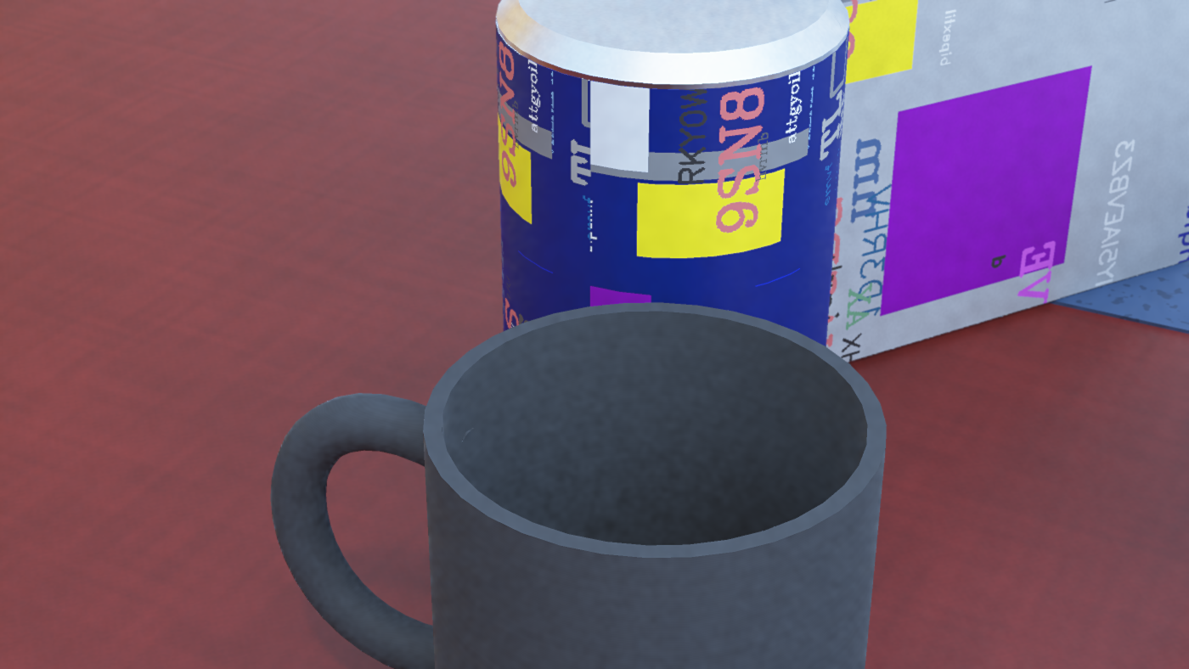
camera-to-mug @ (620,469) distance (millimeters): 361
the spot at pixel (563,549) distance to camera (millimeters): 286
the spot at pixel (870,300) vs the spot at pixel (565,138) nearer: spot at pixel (565,138)
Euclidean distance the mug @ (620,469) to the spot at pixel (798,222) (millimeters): 57
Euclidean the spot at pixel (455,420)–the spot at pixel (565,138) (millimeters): 59
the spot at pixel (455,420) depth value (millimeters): 327
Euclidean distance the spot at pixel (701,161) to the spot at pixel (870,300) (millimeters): 140
